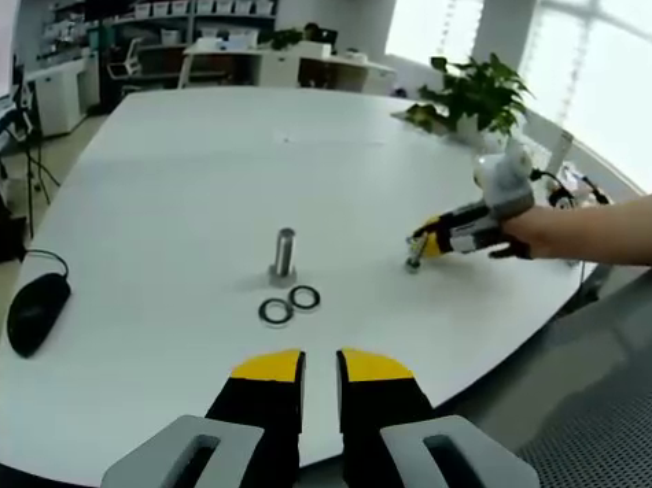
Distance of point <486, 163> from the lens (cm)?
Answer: approximately 30.2 centimetres
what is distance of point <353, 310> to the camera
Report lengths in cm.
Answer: approximately 31.3 centimetres
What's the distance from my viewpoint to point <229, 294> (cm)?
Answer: approximately 29.8 centimetres
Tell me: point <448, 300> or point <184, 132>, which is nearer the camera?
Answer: point <448, 300>
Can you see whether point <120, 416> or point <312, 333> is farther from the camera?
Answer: point <312, 333>
